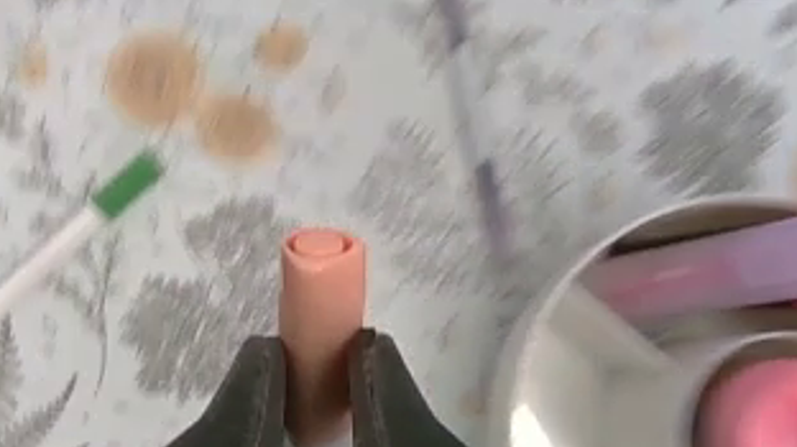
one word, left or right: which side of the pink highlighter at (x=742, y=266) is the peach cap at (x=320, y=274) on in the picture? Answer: left
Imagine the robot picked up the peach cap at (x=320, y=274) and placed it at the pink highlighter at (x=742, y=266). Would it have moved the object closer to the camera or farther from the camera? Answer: farther
